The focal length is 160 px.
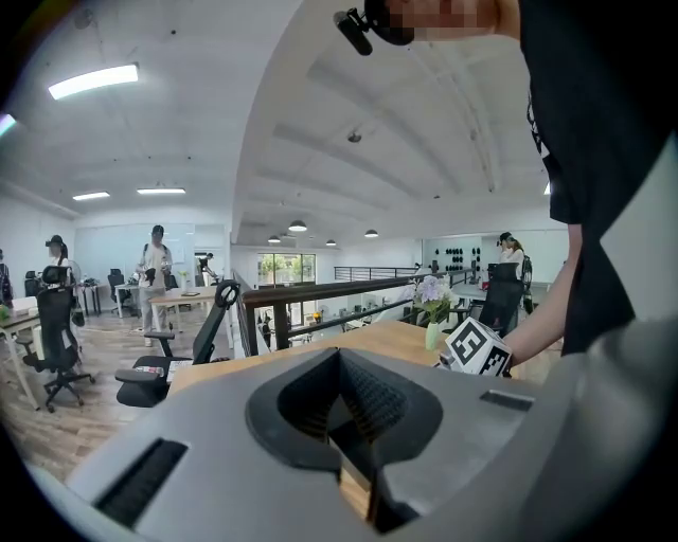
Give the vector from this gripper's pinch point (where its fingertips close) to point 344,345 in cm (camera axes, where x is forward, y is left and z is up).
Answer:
(61.2, -2.1, -30.2)

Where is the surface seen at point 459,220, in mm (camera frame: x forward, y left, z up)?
(4993, -4476, 1891)

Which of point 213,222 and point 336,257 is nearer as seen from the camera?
point 213,222

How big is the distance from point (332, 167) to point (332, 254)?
4172 millimetres

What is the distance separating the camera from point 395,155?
323.0 centimetres

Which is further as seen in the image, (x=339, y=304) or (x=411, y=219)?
(x=339, y=304)

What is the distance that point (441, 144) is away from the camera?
256.6 cm

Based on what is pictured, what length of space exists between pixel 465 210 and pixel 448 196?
0.82 meters

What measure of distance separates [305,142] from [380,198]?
363.4 cm

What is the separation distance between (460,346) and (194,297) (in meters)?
2.46

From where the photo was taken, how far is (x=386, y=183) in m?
4.65

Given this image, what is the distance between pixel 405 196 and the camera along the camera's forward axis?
17.825 ft

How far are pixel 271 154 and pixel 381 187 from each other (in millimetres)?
3522

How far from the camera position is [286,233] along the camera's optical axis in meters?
7.18

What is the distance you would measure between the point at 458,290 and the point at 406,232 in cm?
458.7

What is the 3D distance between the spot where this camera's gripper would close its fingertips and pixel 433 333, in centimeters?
71.3

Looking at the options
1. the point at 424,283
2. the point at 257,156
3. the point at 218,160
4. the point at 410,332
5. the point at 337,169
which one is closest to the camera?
the point at 424,283

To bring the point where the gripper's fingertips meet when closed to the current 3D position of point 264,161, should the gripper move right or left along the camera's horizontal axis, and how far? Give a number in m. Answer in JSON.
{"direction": "left", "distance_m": 1.827}

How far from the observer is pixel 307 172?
12.858 feet

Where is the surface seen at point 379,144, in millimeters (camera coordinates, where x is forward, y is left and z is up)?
(2895, -891, 2773)

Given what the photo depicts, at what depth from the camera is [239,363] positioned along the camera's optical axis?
52.7cm

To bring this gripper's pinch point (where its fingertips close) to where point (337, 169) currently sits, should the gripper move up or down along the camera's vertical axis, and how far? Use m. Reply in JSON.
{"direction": "up", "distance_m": 2.828}

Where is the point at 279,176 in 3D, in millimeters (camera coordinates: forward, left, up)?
(3938, 1666, 2666)

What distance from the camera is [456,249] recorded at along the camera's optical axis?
5903mm

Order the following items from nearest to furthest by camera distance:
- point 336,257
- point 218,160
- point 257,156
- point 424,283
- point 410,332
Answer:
point 424,283 → point 410,332 → point 257,156 → point 218,160 → point 336,257

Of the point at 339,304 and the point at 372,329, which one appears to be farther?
the point at 339,304

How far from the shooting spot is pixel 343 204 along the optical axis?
601.9 cm
